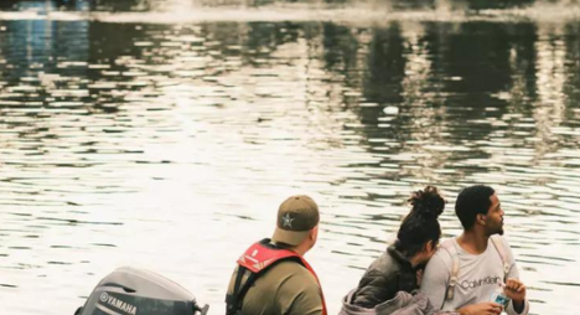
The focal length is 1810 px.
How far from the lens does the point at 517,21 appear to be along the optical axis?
51.0 metres

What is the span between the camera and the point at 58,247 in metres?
15.1

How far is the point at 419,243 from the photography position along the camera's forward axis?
9.74 metres

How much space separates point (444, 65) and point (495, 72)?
2006 mm

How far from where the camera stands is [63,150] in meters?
21.5

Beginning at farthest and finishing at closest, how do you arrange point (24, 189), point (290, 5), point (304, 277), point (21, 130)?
1. point (290, 5)
2. point (21, 130)
3. point (24, 189)
4. point (304, 277)

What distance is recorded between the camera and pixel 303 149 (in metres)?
21.4

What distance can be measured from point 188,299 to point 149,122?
585 inches

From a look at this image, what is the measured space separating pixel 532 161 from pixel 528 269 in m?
6.35

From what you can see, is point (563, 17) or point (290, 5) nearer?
point (563, 17)

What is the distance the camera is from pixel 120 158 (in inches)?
816

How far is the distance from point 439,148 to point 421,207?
11712 millimetres

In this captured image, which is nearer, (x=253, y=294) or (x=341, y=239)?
(x=253, y=294)

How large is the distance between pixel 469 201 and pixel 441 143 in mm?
12187

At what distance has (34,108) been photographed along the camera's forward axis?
2653 cm

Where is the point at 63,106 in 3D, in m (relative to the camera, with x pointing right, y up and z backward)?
(-3.31, 0.75, -26.91)

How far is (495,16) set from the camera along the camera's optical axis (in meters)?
53.9

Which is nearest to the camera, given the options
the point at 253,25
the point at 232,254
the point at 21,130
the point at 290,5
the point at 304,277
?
the point at 304,277

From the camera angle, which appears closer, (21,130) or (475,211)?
(475,211)

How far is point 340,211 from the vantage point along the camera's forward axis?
1671 cm

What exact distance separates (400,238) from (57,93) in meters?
19.5

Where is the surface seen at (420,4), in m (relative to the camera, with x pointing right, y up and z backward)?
(4.62, 5.42, -64.08)

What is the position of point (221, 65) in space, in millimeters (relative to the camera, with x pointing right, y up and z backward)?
(-1301, 1753, -34613)
